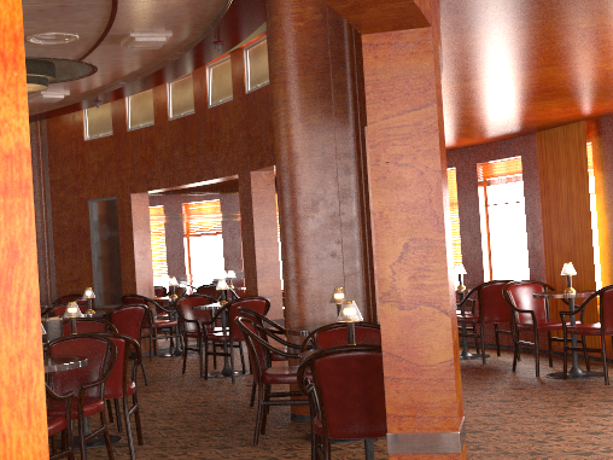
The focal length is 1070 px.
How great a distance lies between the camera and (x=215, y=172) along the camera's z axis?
11698mm

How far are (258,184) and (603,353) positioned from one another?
3874mm

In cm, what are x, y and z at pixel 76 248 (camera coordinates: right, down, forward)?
(-311, 24, 1429)

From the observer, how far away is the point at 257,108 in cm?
1064

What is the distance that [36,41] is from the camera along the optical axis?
9.31m

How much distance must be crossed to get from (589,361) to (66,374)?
5728 mm

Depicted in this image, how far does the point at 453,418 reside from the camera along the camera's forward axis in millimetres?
4048

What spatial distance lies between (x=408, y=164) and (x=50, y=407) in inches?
112

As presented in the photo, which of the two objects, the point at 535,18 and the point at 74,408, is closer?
the point at 535,18

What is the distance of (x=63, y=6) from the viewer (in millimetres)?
8091

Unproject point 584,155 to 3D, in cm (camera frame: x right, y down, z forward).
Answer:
(256, -69, 1011)

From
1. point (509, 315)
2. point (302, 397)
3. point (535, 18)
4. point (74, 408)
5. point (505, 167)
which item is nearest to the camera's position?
point (535, 18)

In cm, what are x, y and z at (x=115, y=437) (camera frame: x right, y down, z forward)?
(-133, 145, 738)

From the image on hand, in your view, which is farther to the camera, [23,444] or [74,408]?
[74,408]

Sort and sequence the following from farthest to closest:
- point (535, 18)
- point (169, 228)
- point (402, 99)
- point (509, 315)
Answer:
1. point (169, 228)
2. point (509, 315)
3. point (535, 18)
4. point (402, 99)

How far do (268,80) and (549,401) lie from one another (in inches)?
166

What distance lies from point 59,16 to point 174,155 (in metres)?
4.22

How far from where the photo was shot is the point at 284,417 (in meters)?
7.96

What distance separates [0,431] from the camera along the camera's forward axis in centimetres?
142

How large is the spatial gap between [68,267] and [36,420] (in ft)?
43.5

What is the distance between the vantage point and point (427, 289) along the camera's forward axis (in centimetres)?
407

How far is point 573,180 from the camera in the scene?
10.3 metres

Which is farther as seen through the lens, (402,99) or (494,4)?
(494,4)
